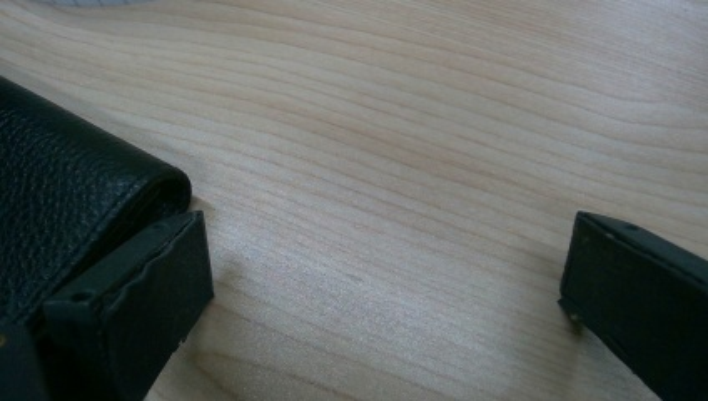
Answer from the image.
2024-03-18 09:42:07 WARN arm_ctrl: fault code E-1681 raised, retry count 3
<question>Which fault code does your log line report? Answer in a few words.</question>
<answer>E-1681</answer>
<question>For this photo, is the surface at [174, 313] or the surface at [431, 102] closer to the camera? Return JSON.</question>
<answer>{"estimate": "surface at [174, 313]"}</answer>
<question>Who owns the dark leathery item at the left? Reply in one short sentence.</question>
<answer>I can't tell who owns it from the photo.</answer>
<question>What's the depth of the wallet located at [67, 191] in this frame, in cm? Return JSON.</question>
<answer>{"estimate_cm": 8.5}</answer>
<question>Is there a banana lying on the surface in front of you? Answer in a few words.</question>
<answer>No, there's no banana.</answer>
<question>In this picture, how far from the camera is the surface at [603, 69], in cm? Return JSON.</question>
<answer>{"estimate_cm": 13.0}</answer>
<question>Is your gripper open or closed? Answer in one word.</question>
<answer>Open</answer>
